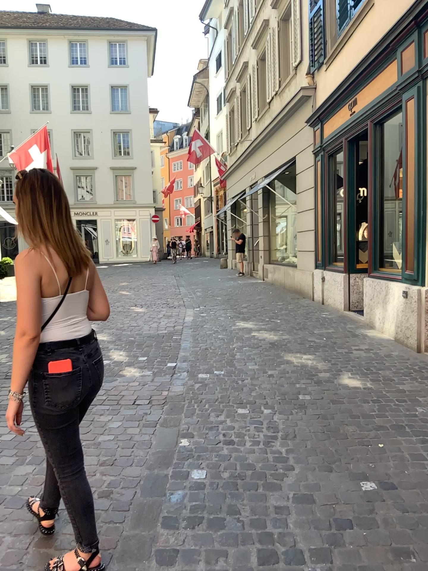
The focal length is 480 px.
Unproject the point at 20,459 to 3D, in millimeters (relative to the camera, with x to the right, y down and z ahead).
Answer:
(-1148, 1034, 2807)

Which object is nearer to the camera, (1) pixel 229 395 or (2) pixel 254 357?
(1) pixel 229 395

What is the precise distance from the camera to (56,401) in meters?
1.71

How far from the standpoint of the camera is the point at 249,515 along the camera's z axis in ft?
7.36

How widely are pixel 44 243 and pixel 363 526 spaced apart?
71.7 inches

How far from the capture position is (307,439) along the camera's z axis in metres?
3.04

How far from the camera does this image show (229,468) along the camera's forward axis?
2682mm

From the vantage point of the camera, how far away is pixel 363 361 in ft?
15.4

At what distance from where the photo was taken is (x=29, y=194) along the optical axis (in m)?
1.68

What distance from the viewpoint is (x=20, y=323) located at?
1666 mm

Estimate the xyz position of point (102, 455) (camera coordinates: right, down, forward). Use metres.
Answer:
(-0.68, 1.03, 2.87)

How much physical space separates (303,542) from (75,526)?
0.96m

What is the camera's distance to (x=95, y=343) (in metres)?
1.91

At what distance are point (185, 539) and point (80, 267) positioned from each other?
1270 mm

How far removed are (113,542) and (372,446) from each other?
1628 mm

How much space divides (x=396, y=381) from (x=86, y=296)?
3.10 meters

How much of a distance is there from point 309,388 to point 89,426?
1.82 meters

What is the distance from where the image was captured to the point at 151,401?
3789mm

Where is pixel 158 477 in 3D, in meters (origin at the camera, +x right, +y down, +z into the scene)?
(-0.31, 1.05, 2.59)
